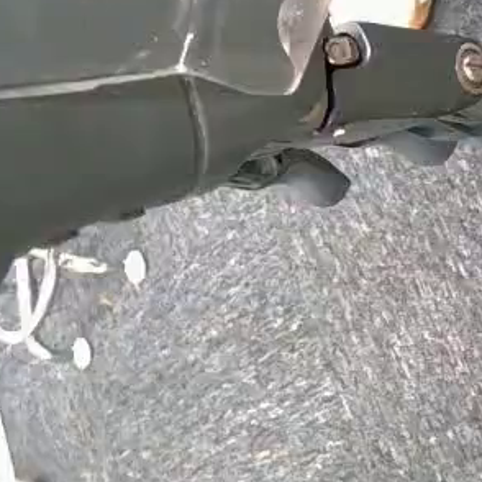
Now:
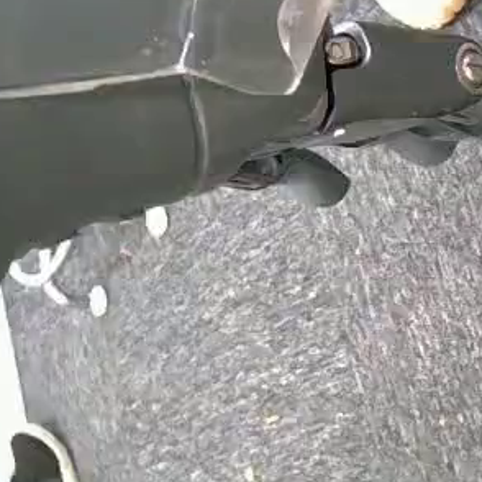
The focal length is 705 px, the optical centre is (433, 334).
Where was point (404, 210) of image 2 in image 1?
[377, 235]
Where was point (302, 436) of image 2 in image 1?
[295, 469]
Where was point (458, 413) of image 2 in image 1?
[447, 430]
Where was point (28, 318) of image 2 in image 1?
[12, 378]
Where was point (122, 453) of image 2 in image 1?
out of view
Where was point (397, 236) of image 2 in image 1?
[373, 261]
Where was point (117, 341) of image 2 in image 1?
[103, 392]
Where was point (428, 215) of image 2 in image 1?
[402, 237]
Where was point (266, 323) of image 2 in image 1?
[250, 359]
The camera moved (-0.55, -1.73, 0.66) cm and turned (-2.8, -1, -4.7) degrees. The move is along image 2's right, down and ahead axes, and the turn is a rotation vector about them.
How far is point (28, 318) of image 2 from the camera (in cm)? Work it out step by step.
In image 1: (12, 378)
Lens distortion: small
Without the rotation = (12, 378) rotated by (2.8, 1, 4.7) degrees = (28, 310)
Disparity in y = 310 - 318 = -8 px, too small to triangulate
Depth by eye ≈ 123.6 cm
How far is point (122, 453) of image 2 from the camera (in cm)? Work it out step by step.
In image 1: out of view, so can't triangulate
Depth by eye ≈ 109.2 cm
